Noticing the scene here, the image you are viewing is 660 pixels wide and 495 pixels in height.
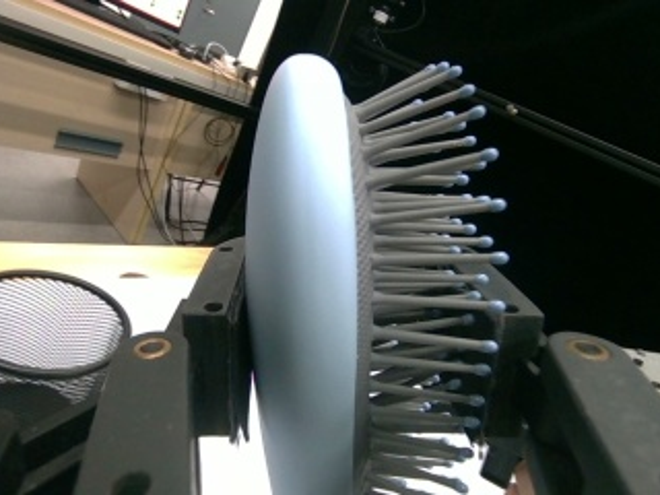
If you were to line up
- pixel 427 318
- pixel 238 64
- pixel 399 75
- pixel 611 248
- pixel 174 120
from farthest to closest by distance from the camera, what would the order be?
pixel 238 64
pixel 174 120
pixel 399 75
pixel 611 248
pixel 427 318

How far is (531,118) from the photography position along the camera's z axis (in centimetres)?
112.5

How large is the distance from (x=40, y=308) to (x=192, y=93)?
105.7 centimetres

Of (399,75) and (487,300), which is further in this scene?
(399,75)

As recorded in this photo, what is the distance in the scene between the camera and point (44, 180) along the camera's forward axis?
1.783 metres

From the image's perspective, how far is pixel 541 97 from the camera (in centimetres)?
113.5

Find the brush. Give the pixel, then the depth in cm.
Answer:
(300, 310), 6.9 cm

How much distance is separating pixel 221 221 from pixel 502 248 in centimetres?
90.2

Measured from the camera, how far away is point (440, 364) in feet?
0.268

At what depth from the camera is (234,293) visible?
3.30 inches

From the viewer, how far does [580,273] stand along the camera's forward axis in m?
1.087

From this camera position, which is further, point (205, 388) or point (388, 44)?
point (388, 44)

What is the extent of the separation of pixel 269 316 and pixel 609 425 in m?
0.048

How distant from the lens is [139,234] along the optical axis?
168.8 cm

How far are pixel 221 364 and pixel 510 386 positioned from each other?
0.168 feet

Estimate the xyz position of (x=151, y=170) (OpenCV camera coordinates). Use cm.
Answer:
(-65.5, -28.4, 159.2)

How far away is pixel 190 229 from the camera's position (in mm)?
1964

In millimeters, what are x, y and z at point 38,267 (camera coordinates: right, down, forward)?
(-298, 20, 432)
